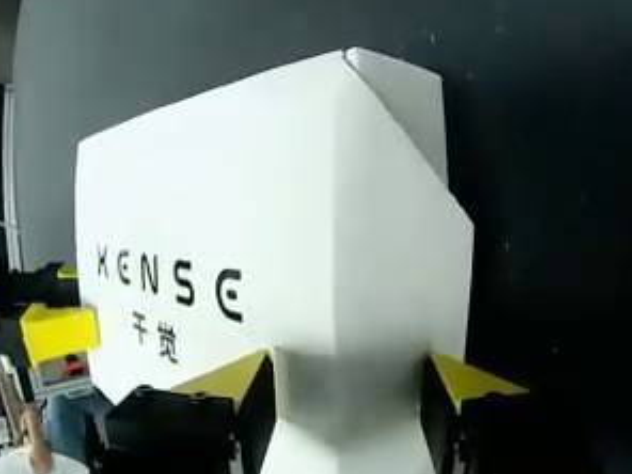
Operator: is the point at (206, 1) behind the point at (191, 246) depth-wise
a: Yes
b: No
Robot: a
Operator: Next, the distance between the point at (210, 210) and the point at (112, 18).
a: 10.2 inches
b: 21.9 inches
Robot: a
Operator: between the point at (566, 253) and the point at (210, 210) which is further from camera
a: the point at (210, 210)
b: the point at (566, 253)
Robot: a
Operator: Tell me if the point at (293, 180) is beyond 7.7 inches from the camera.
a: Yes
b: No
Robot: b
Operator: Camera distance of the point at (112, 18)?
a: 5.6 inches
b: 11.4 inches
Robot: b
